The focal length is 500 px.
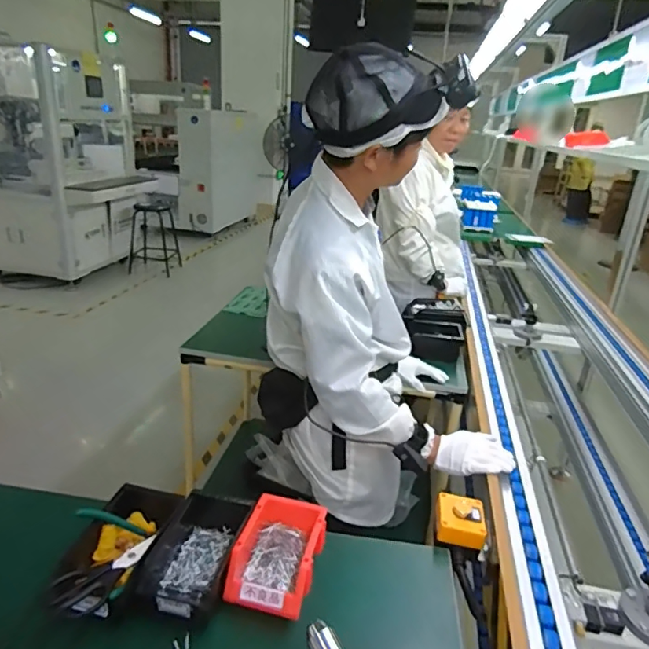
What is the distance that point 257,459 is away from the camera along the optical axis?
194.3 cm

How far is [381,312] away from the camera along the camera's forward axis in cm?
103.2

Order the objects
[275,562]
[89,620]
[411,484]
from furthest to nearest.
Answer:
[411,484]
[275,562]
[89,620]

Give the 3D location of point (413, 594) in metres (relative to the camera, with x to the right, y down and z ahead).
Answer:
(0.133, 0.404, 0.744)

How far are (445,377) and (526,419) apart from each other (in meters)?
1.164

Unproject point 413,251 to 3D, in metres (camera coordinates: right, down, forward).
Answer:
(0.349, -0.284, 1.947)

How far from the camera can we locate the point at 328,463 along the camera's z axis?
109.5cm

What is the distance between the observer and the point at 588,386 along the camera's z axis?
2313 mm

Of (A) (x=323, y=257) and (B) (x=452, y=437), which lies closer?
(A) (x=323, y=257)

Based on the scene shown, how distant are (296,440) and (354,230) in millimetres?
490

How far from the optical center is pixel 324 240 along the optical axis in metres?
0.944

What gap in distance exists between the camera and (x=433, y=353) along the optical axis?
1.533 meters

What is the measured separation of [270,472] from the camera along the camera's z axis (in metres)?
1.888

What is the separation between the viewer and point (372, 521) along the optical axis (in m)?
1.133

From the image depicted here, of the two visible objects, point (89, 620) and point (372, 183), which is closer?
point (89, 620)

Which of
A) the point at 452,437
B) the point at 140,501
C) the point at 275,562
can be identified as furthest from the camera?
the point at 452,437

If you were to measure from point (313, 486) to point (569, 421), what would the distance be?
69.54 inches

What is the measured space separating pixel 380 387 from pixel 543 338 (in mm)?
1368

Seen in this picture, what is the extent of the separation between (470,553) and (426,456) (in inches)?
8.75

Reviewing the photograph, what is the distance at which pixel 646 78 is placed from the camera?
2.231 m

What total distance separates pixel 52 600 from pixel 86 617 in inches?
1.96

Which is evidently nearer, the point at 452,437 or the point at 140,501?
the point at 140,501

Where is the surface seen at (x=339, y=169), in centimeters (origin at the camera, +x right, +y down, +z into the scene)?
(2.9, -29.9, 95.8)
